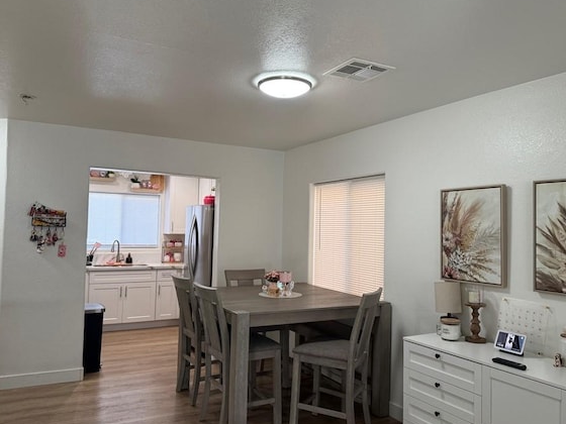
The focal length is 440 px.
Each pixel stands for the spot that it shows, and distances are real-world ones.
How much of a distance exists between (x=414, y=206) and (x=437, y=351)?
1.20 meters

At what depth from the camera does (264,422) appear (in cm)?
347

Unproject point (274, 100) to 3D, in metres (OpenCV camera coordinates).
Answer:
(-0.07, -0.83, 3.25)

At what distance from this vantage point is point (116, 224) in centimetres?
693

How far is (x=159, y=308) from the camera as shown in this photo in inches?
254

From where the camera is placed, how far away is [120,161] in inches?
176

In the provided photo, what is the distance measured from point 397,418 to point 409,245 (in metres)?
1.41

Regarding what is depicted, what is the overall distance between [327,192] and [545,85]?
7.97 feet

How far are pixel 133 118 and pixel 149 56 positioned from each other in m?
1.58

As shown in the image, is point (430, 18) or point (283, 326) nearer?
point (430, 18)

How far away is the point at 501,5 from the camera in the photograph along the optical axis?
185cm

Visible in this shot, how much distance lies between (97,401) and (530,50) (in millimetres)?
4041

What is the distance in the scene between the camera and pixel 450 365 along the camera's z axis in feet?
8.81

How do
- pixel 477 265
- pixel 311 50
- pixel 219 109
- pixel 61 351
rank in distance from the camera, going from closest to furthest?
pixel 311 50
pixel 477 265
pixel 219 109
pixel 61 351

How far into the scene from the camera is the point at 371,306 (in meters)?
3.21

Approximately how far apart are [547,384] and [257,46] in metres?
2.24

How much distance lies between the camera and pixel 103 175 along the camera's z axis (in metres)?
6.76

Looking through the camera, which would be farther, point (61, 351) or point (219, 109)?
point (61, 351)

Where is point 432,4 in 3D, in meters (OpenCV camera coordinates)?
(0.62, -0.87, 1.85)

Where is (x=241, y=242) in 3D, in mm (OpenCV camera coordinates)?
(-498, 364, 5164)

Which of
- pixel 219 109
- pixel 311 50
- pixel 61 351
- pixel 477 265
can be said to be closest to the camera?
pixel 311 50

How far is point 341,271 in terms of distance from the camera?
4.51 m

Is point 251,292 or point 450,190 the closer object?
point 450,190
